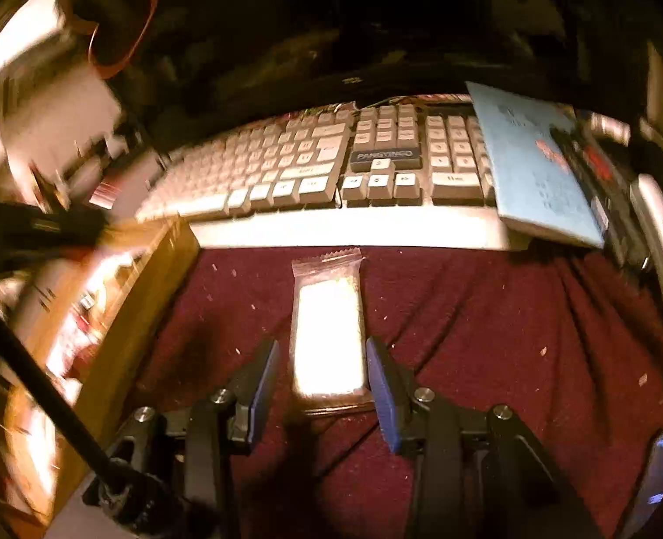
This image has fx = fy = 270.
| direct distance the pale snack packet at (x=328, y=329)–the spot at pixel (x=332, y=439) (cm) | 5.3 |
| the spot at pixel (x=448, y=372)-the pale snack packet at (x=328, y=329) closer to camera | spot at pixel (x=448, y=372) |
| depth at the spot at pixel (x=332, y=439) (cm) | 10.1 |
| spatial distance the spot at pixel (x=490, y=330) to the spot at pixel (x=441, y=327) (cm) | 2.6 |
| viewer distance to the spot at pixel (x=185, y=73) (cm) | 23.5 |
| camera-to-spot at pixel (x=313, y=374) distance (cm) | 11.8 |
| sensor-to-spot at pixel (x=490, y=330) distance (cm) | 11.3 |
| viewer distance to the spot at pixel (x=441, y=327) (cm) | 12.3 |
